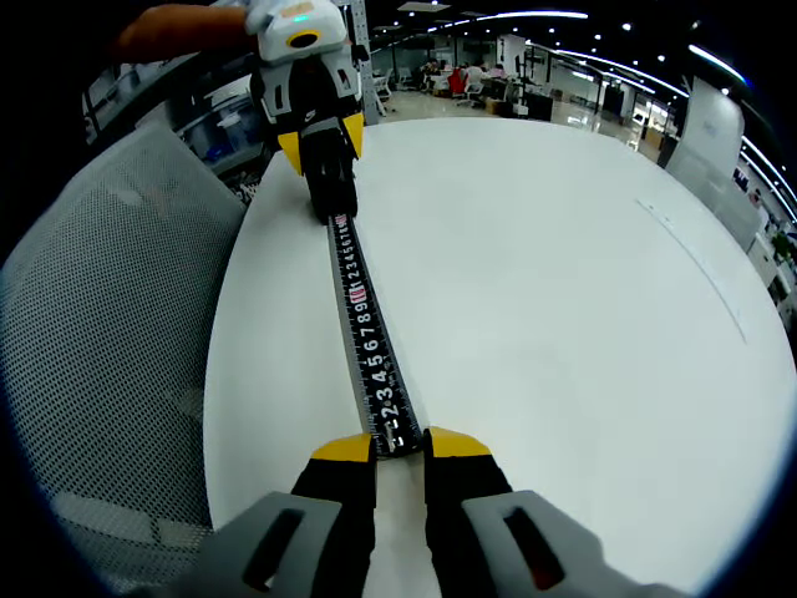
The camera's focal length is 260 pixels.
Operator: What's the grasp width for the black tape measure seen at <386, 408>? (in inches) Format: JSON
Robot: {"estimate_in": 1.1}
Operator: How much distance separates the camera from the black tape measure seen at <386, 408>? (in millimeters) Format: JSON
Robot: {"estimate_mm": 122}
